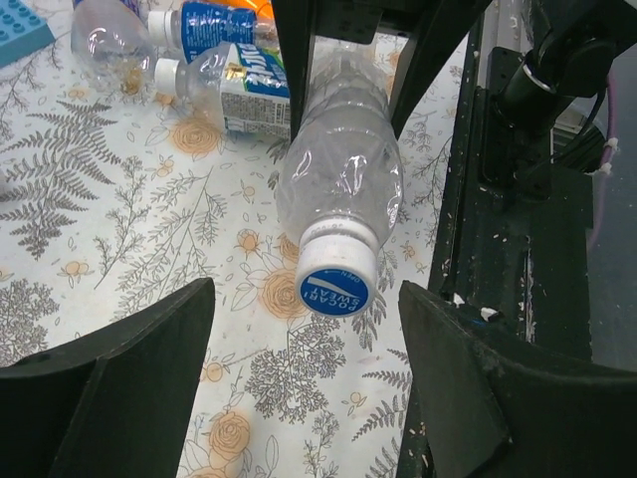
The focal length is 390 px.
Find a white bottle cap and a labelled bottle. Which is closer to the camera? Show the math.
White bottle cap: at (336, 264), depth ≈ 13.1 cm
Labelled bottle: at (193, 29), depth ≈ 34.0 cm
Compare the depths: 13.1 < 34.0
Closer: white bottle cap
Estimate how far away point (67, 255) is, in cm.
29.7
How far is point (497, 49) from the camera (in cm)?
45.5
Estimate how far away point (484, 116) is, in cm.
41.3
